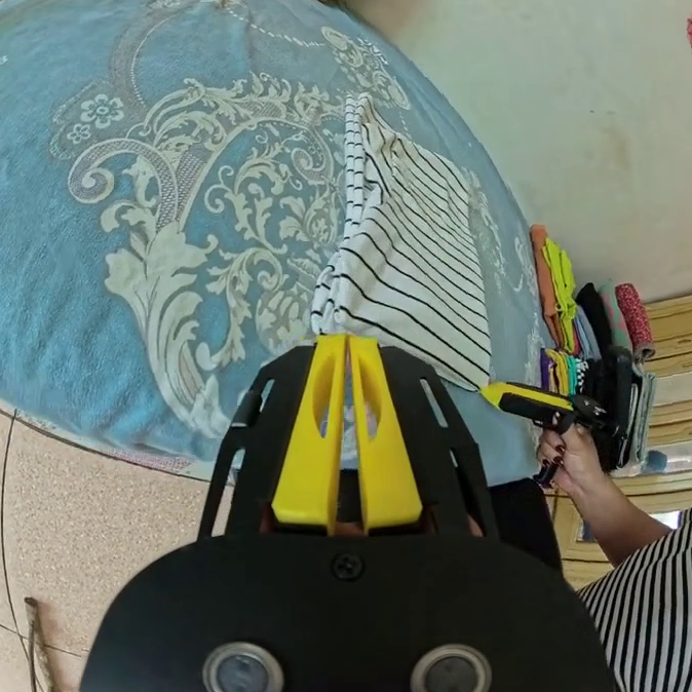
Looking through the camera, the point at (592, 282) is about 152.5 cm away.
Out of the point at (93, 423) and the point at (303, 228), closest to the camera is the point at (93, 423).
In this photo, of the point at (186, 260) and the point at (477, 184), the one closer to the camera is the point at (186, 260).
